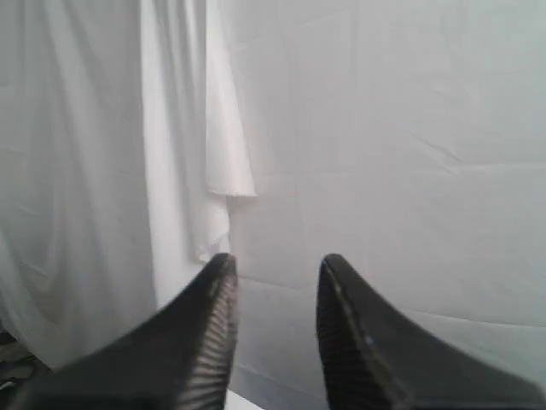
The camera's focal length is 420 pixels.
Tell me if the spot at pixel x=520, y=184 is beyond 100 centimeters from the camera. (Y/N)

N

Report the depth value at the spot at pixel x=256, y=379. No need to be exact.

Around 106 centimeters

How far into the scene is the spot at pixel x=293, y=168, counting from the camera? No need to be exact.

Around 84 centimeters

